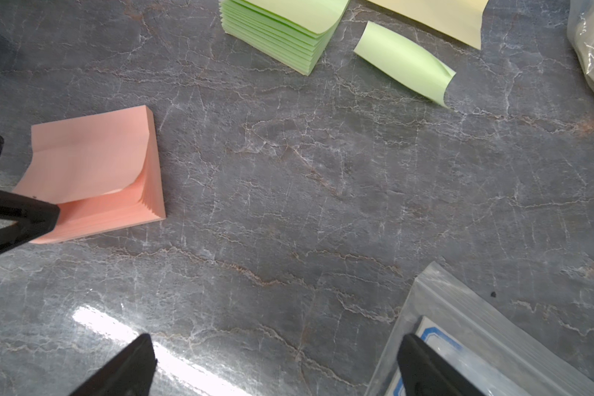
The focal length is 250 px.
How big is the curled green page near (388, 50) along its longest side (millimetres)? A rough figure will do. 76 mm.
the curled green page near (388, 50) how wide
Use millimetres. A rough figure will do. 32 mm.
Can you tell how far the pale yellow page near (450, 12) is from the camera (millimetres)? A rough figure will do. 209 mm.
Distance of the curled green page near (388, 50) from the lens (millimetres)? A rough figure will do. 198 mm.
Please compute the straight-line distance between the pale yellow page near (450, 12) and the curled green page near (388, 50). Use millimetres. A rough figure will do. 69 mm.
